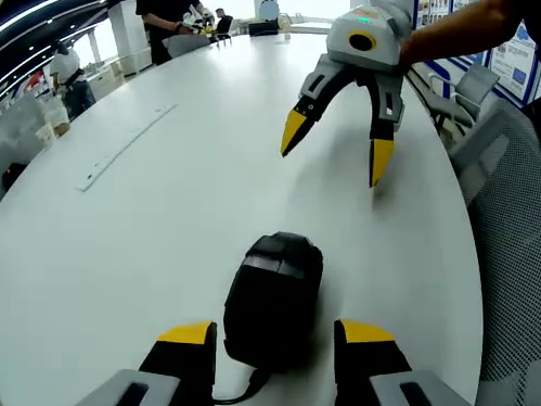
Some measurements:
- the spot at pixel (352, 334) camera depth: 8.6 cm
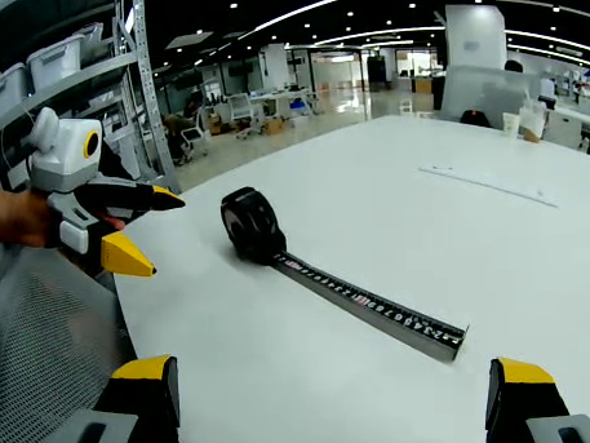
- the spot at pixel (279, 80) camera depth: 522.1 cm
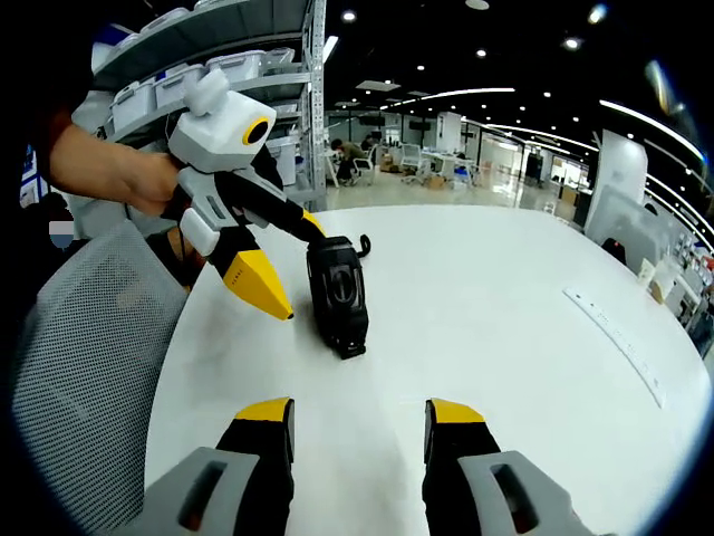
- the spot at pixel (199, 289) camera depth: 29.7 cm
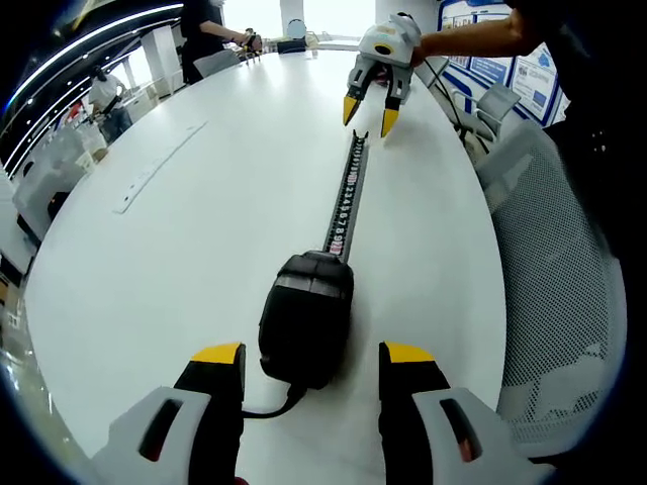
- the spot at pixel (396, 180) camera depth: 26.9 cm
